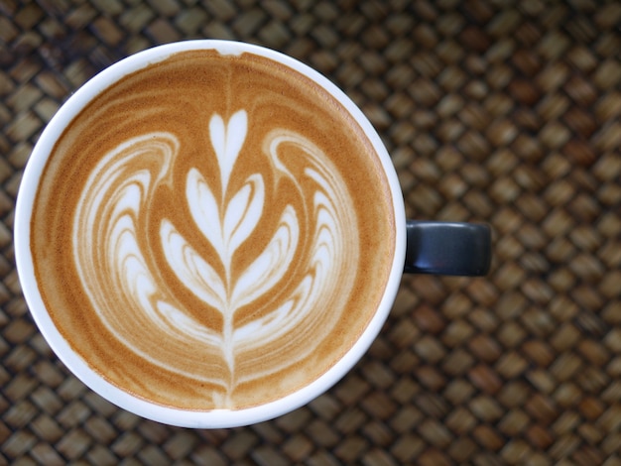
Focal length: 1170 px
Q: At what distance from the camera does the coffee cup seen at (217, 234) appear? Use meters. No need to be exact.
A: 0.30 meters
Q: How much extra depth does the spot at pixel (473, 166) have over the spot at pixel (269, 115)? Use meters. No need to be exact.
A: 0.05 meters
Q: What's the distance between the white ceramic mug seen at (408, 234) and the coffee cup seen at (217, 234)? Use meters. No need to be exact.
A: 0.05 meters
